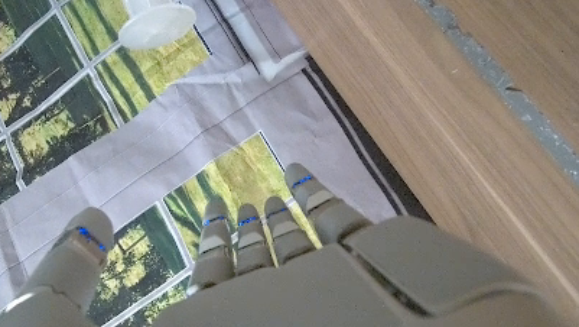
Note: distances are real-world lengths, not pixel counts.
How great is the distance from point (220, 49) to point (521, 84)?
427mm

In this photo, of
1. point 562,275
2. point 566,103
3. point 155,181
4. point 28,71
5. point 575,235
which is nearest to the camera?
point 566,103

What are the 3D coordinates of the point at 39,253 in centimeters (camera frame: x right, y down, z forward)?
(-41.0, 13.5, 46.5)

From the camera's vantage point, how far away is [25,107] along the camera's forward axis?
1.766ft

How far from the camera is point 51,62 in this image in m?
0.553

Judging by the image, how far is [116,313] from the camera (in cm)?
45.2

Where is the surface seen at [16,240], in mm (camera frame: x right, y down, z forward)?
(-456, 117, 468)

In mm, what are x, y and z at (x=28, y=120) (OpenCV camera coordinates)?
(-478, -73, 533)

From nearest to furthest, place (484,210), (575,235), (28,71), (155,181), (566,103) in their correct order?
(566,103), (575,235), (484,210), (155,181), (28,71)

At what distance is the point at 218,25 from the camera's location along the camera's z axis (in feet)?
1.847

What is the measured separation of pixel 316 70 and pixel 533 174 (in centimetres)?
34.1

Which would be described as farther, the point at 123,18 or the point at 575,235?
the point at 123,18

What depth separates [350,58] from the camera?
43.9 cm

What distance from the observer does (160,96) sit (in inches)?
21.04

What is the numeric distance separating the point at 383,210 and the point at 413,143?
0.119 m

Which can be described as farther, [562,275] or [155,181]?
[155,181]

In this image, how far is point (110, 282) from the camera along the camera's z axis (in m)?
0.462

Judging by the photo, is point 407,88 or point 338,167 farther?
point 338,167

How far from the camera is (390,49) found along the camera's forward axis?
354 millimetres

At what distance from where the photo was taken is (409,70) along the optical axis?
1.134 feet

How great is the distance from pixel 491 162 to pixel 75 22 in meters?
0.665

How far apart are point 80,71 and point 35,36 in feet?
0.389

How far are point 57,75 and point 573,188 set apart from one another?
705 millimetres
